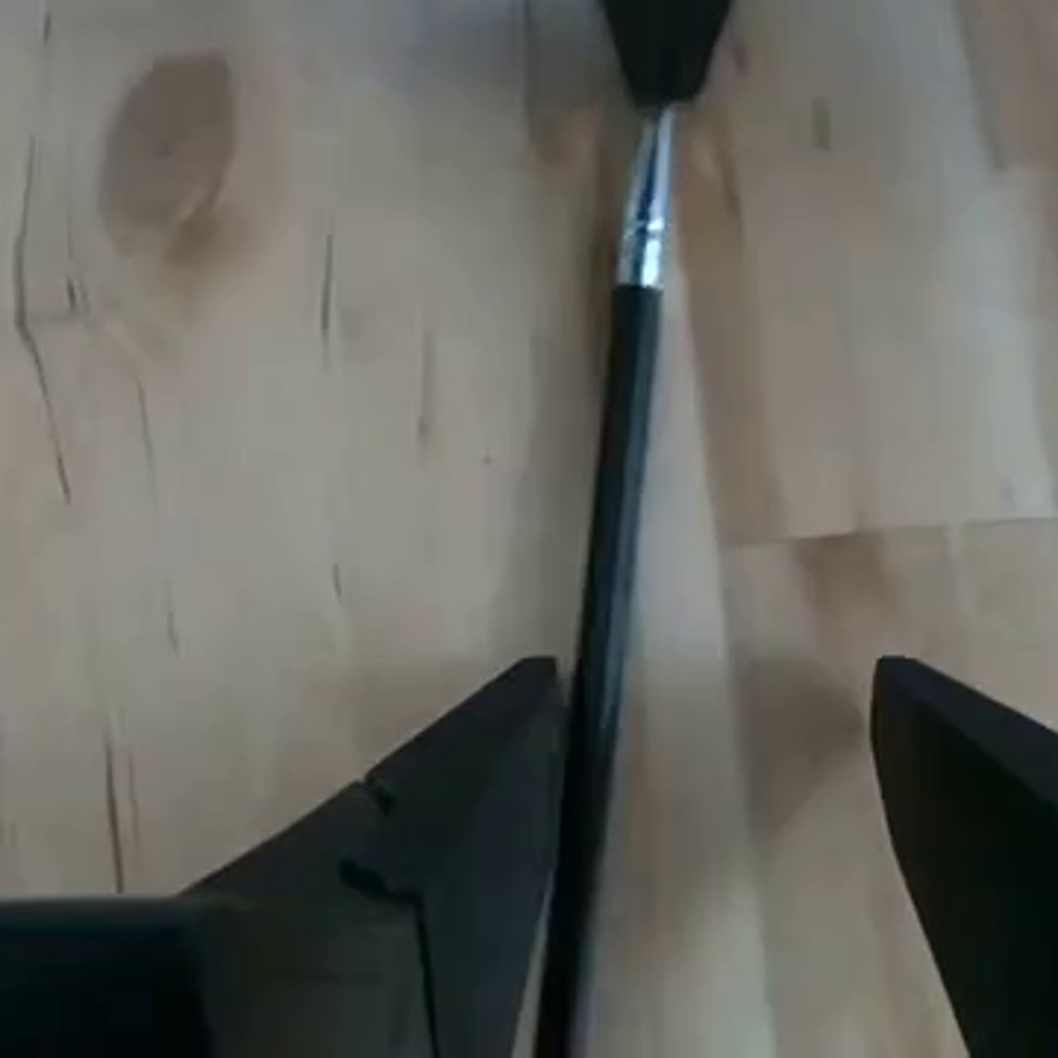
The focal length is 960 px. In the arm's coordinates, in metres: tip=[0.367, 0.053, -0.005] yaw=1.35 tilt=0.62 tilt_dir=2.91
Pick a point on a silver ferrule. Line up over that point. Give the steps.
Silver ferrule: at (645, 218)
Going straight down, the gripper lands at: (729, 698)
Offset right in the picture ~ -0.011 m
Offset up in the picture ~ 0.061 m
Picture right, in the arm's axes = (cos(yaw), sin(yaw)) = (cos(1.35), sin(1.35)) = (0.219, 0.976)
Picture up, in the arm's axes = (-sin(yaw), cos(yaw)) = (-0.976, 0.219)
Move = offset right * picture right + offset up * picture up = -0.011 * (0.219, 0.976) + 0.061 * (-0.976, 0.219) = (-0.062, 0.003) m
Goal = tip + move = (0.367, 0.053) + (-0.062, 0.003) = (0.305, 0.056) m
Length of the move = sqrt((-0.062)**2 + 0.003**2) = 0.062 m
Lined up before the move (within 0.02 m)? 0.062 >= 0.02, so no
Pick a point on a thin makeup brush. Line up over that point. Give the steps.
Thin makeup brush: at (671, 60)
Going straight down, the gripper lands at: (729, 698)
Offset right in the picture ~ -0.008 m
Offset up in the picture ~ 0.080 m
Picture right, in the arm's axes = (cos(yaw), sin(yaw)) = (cos(1.35), sin(1.35)) = (0.219, 0.976)
Picture up, in the arm's axes = (-sin(yaw), cos(yaw)) = (-0.976, 0.219)
Move = offset right * picture right + offset up * picture up = -0.008 * (0.219, 0.976) + 0.080 * (-0.976, 0.219) = (-0.080, 0.010) m
Goal = tip + move = (0.367, 0.053) + (-0.080, 0.010) = (0.287, 0.063) m
Length of the move = sqrt((-0.080)**2 + 0.010**2) = 0.081 m
Lined up before the move (within 0.02 m)? 0.081 >= 0.02, so no
